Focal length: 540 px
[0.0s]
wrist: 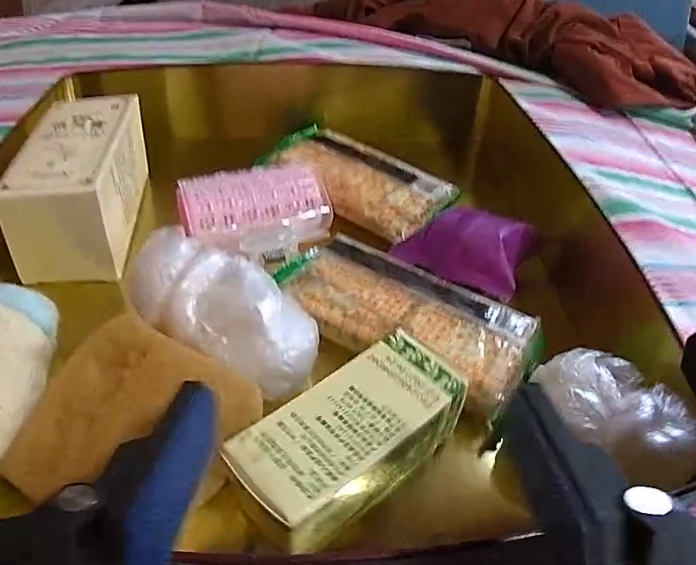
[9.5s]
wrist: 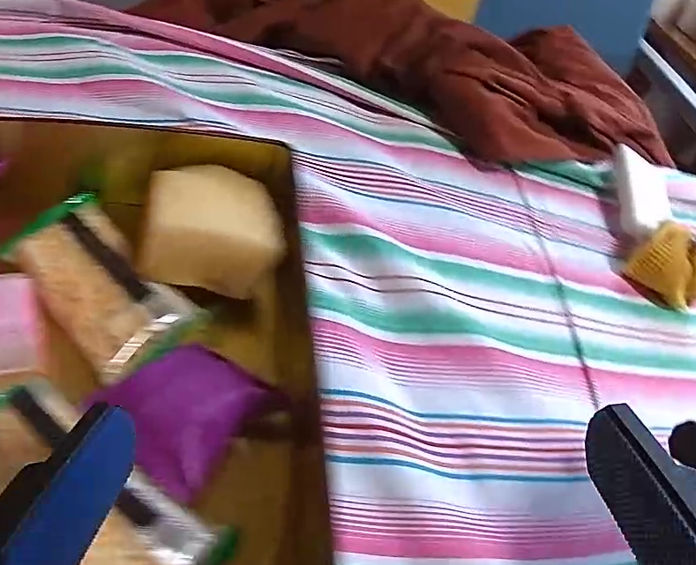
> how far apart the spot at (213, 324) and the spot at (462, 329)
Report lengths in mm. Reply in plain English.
I'd say 126 millimetres.
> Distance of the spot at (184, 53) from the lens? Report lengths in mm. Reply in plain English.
401 millimetres or so.
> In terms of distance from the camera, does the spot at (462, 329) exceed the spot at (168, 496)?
yes
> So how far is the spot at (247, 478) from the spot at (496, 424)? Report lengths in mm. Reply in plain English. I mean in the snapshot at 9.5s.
It's about 119 millimetres.
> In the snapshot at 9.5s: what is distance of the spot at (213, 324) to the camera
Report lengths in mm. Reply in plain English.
248 millimetres or so.
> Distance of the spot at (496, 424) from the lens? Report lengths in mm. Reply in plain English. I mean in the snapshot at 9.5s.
248 millimetres or so.
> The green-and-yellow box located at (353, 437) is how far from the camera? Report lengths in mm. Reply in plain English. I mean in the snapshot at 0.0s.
144 millimetres from the camera.
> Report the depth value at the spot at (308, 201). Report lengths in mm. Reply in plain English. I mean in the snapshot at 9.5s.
It's 314 millimetres away.
